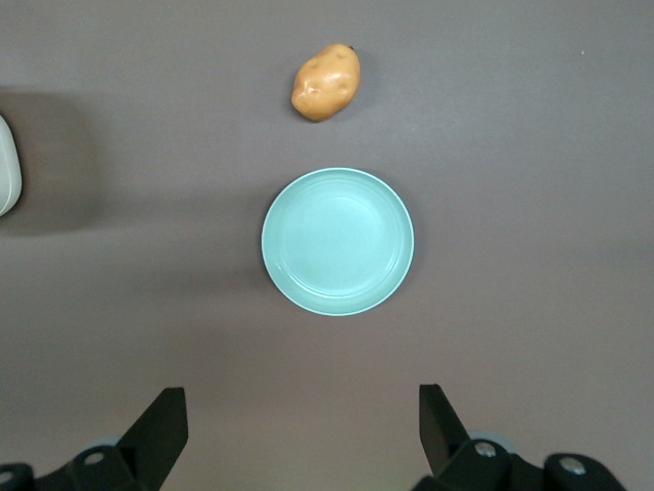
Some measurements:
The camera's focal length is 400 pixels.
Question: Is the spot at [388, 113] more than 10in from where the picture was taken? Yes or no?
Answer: yes

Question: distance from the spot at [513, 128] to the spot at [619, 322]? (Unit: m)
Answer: about 0.328m

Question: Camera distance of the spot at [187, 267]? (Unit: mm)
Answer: about 539mm

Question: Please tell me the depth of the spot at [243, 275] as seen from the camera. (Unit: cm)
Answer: about 54.3cm

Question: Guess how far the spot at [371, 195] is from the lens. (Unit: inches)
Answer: about 20.1in

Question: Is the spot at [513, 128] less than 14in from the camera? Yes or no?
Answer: no

